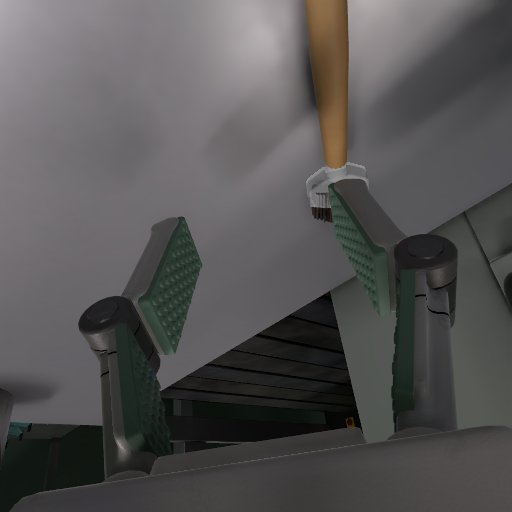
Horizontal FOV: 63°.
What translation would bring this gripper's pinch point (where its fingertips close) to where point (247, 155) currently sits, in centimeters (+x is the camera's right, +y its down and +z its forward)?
(-0.6, -3.9, 3.2)

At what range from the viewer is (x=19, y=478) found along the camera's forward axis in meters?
1.471

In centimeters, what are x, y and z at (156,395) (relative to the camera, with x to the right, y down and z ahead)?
(-2.7, 3.8, 11.3)

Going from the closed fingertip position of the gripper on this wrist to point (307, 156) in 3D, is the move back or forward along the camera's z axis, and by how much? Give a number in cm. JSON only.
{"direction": "forward", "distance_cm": 3.7}

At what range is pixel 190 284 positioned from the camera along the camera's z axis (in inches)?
6.24

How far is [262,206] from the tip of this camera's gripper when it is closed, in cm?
6.6

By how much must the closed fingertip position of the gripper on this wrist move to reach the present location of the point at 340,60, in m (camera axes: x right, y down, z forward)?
(0.026, -0.060, -0.017)

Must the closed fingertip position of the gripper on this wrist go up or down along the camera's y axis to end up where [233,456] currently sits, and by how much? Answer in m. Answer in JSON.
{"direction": "down", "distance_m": 0.038}

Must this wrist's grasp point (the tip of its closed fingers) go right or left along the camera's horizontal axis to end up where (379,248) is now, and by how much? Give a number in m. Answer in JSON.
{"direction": "right", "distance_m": 0.032}

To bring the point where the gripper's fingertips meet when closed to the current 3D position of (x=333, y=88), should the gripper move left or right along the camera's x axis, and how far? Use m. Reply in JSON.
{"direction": "right", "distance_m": 0.025}

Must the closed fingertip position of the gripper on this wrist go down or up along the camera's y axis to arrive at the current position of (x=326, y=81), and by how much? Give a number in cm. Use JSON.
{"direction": "up", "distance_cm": 5.5}

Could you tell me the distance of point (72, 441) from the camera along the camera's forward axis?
1.633 m

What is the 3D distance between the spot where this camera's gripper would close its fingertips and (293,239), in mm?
95

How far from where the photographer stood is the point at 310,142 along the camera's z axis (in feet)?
0.616

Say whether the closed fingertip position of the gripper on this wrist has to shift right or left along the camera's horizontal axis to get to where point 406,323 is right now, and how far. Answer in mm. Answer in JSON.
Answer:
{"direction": "right", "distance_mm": 31}

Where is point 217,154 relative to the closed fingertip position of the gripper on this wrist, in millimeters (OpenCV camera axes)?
(-20, -39, 30)

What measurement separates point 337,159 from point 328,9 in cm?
6.7

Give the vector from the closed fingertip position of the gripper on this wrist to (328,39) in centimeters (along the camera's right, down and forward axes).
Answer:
(2.1, -6.3, -2.4)
